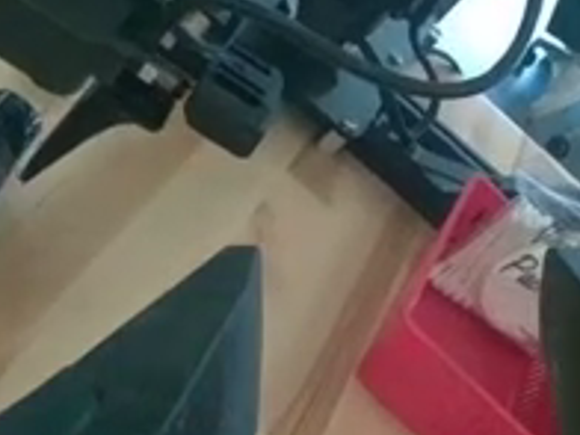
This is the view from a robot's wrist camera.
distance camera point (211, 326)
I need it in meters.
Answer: Estimated at 0.083 meters.
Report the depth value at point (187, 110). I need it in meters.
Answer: Looks like 0.364 meters.
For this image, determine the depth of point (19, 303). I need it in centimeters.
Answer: Point (19, 303) sits about 39.7 centimeters away.
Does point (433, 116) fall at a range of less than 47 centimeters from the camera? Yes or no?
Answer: no
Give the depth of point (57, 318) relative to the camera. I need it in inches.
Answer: About 15.8 inches.
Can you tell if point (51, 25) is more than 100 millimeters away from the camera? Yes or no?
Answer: yes
